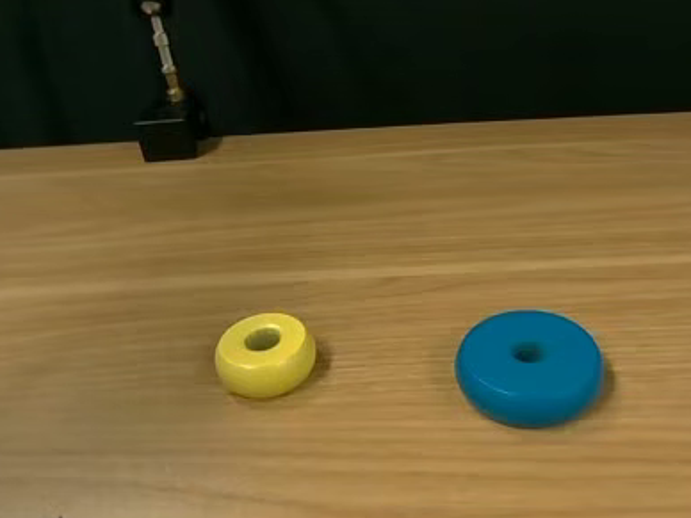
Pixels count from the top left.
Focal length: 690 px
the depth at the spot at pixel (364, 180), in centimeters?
53.0 cm or so.

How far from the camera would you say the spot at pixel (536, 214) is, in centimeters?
45.7 cm or so.

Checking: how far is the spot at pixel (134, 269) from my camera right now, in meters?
It's about 0.455 m away.

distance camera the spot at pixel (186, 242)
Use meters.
The spot at pixel (186, 242) sits about 0.478 m away.

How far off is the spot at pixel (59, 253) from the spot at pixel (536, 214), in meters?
Roughly 0.322 m in a straight line.

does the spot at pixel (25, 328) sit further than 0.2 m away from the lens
Yes

